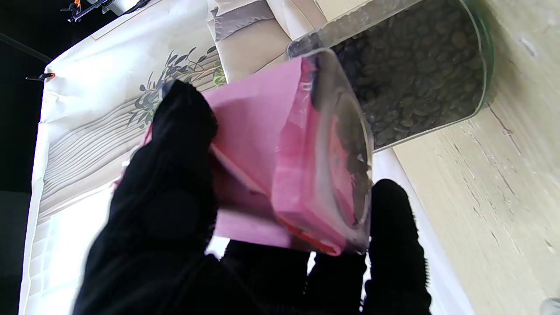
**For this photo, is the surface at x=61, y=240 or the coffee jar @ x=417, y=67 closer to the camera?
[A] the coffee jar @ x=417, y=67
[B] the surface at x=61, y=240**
[A]

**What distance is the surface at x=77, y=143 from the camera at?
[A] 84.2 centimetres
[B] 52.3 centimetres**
[A]

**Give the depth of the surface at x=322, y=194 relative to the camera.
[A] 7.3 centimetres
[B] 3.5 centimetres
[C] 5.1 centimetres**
[A]

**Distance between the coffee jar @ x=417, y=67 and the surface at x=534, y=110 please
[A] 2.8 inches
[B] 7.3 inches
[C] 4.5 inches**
[A]

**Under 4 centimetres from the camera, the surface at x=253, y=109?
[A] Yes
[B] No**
[B]

